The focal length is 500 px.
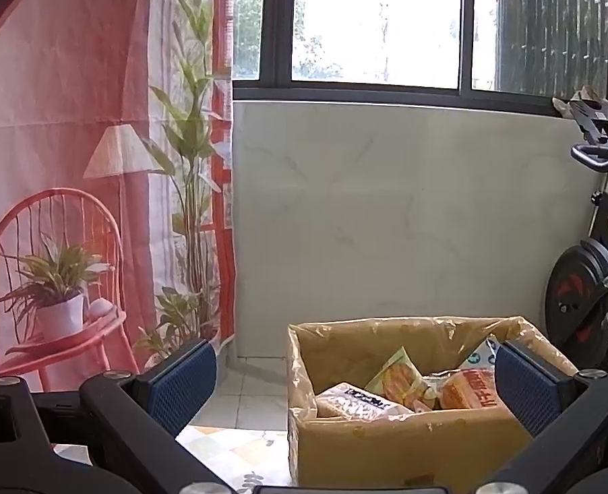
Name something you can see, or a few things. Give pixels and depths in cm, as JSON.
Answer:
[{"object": "orange packet", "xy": [474, 389], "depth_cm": 47.3}, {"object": "cardboard box", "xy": [404, 450], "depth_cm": 40.5}, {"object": "exercise bike", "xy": [606, 285], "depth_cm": 137.7}, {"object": "white packet", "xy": [356, 403], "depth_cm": 47.1}, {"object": "green-orange bag", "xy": [398, 373], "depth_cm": 51.8}, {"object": "printed backdrop", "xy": [26, 110], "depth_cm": 89.0}]

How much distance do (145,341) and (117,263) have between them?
0.815 ft

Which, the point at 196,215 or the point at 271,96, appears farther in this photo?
the point at 271,96

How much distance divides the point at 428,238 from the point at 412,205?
5.75 inches

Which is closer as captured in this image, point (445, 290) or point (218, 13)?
point (218, 13)

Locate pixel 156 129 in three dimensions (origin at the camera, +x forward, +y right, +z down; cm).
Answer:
(125.7, -39.5, -30.5)

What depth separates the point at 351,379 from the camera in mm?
590

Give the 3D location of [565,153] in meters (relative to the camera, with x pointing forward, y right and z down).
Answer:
(1.771, 1.031, -0.370)

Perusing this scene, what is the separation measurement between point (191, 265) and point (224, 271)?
0.173 m

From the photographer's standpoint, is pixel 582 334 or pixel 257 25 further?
pixel 257 25

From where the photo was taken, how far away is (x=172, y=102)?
129.5cm

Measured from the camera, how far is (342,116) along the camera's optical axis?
1759mm

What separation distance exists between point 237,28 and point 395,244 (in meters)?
1.049

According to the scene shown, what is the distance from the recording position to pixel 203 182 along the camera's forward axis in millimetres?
1478

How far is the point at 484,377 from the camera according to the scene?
19.42 inches

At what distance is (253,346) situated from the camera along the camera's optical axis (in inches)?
77.33

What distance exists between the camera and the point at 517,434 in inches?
16.14

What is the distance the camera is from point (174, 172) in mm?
1358
